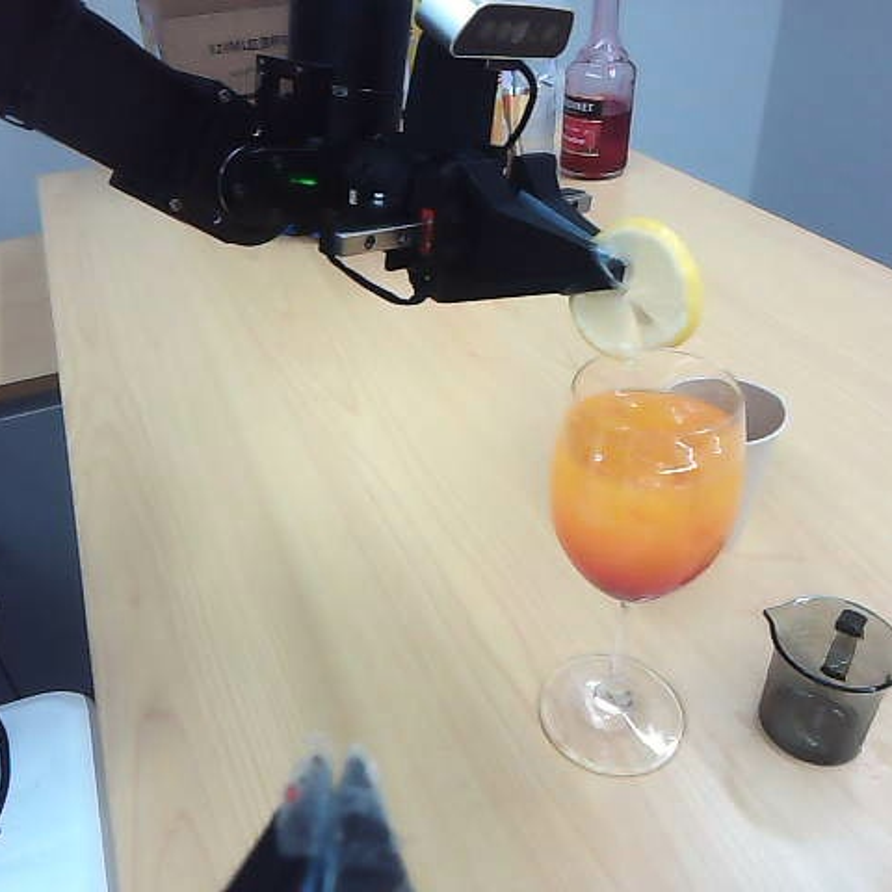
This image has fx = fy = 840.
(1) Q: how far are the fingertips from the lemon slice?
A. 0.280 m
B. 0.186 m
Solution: A
